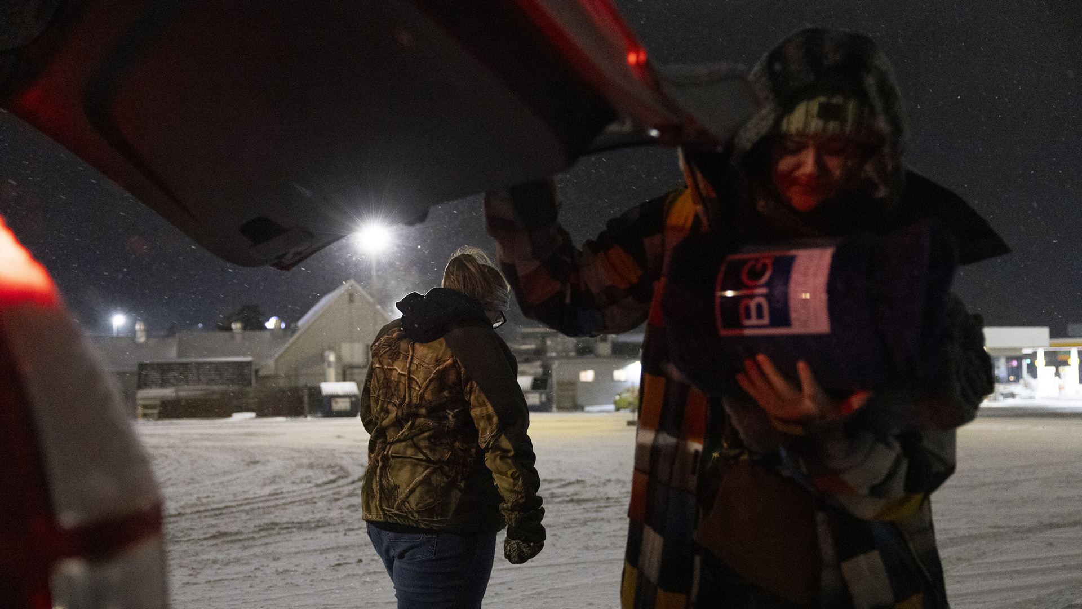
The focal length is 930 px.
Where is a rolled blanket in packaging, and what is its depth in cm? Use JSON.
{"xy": [811, 309], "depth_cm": 136.3}
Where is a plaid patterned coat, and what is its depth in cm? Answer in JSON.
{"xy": [724, 428], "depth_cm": 165.5}
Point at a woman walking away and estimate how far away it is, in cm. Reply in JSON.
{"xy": [448, 442], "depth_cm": 255.2}
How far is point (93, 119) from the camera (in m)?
1.340
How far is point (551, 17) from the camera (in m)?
1.190
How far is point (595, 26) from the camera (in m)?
1.218
